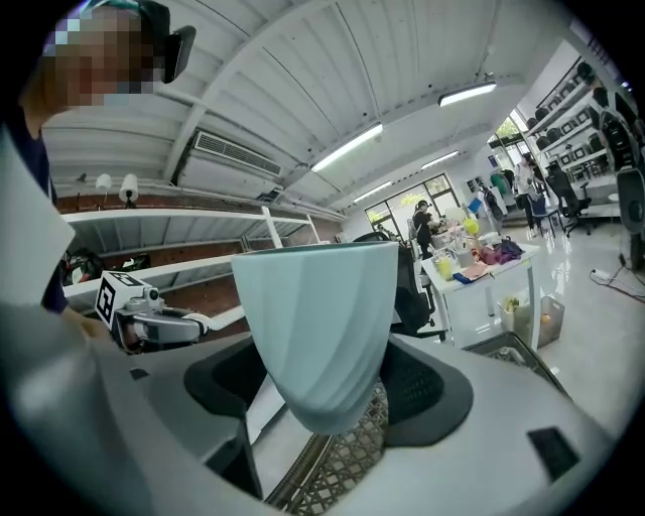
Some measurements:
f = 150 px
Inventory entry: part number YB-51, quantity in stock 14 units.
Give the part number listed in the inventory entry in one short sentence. The part number listed is YB-51.
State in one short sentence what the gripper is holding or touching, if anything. The gripper appears to be holding a pale blue-green, tapered vessel between its dark fingers.
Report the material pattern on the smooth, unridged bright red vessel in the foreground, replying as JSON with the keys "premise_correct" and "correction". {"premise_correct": false, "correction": "The vessel in the foreground is pale blue-green and has slanted ridges on its side."}
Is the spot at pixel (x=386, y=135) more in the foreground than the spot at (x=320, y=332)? No
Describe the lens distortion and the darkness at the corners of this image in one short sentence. The image has strong fisheye distortion, with the corners fading to black.
